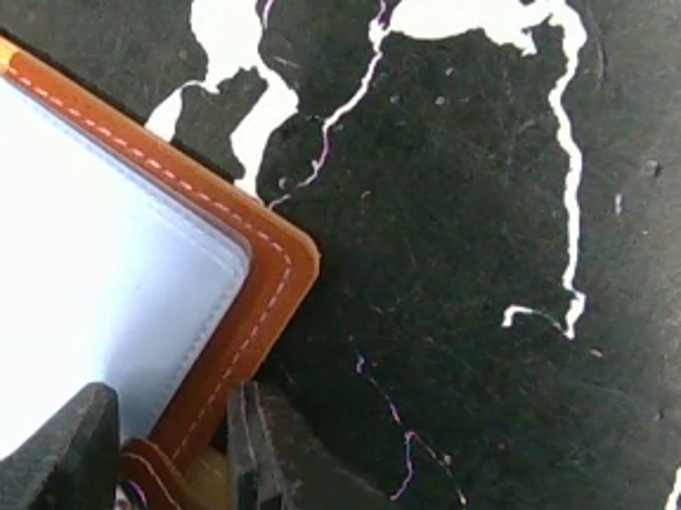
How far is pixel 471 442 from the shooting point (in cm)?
14.5

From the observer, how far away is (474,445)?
0.145m

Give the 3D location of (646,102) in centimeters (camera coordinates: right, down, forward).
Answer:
(3.9, -1.9, 12.5)

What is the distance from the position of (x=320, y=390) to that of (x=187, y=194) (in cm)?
3.7

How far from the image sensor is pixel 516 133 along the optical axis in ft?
0.426

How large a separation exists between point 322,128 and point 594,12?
3.9cm

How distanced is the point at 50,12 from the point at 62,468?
74mm

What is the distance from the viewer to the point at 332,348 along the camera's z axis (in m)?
0.145

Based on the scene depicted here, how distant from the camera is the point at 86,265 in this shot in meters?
0.145

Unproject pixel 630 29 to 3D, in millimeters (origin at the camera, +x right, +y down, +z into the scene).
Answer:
(36, -28, 123)

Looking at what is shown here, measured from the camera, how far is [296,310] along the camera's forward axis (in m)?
0.145

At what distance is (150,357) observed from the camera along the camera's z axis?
145 mm

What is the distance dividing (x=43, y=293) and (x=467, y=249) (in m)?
0.067

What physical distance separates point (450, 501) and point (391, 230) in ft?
0.148

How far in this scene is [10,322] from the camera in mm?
151

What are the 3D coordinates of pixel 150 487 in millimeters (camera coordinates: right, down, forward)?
(-31, 38, 150)

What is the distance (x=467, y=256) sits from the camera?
0.136 meters
